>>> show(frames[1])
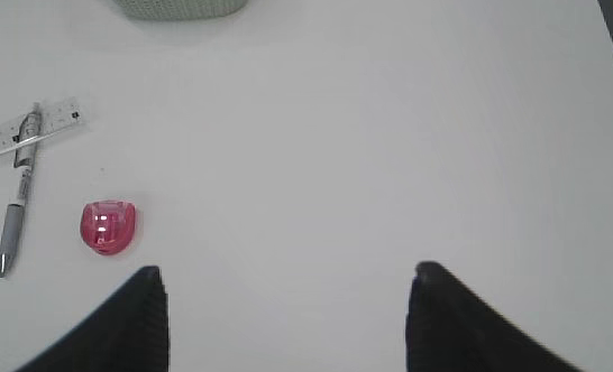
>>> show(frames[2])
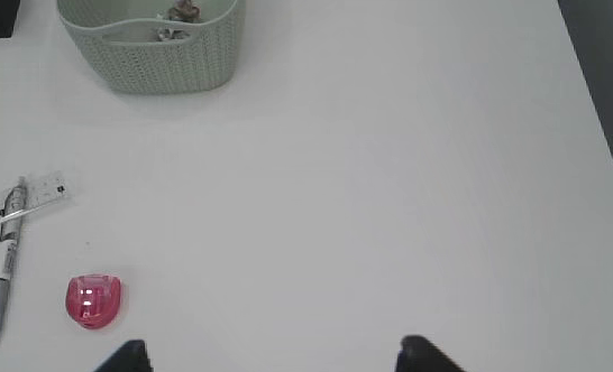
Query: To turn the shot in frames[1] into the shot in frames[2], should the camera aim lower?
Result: no
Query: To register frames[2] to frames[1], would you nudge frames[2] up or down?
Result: up
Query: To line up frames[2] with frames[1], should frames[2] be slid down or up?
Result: up
